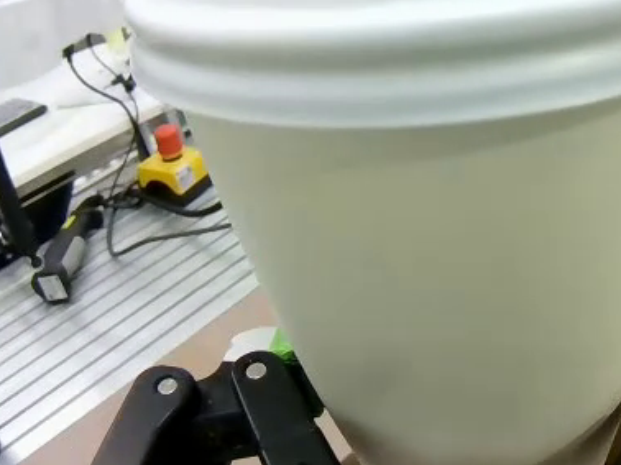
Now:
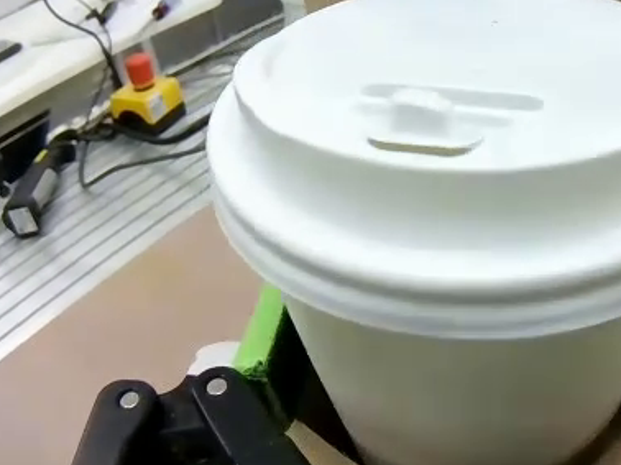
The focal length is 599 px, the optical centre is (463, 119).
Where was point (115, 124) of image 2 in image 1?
[142, 192]
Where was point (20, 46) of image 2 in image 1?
[46, 108]
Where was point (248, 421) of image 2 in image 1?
on the gripper
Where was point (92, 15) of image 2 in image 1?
[118, 81]
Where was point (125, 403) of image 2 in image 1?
on the gripper
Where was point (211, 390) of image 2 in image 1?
on the gripper
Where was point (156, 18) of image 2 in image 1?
hidden
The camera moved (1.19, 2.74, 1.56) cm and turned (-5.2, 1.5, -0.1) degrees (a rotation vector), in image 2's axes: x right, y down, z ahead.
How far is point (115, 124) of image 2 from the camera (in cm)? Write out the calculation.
In image 1: (142, 192)
Lens distortion: too large to triangulate
Depth ~ 73.2 cm
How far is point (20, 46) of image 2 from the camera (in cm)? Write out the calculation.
In image 1: (46, 108)
Lens distortion: too large to triangulate
Depth ~ 79.7 cm
